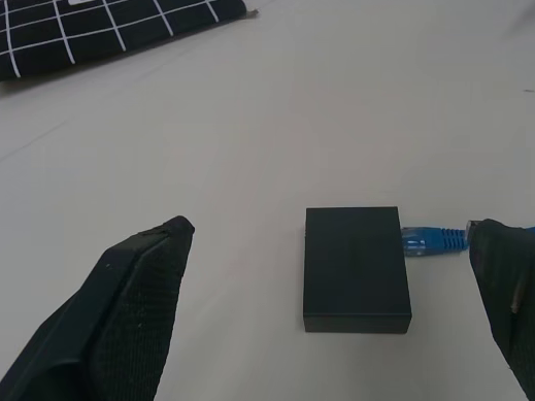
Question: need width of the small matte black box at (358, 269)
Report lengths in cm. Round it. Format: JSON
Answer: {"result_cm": 4}

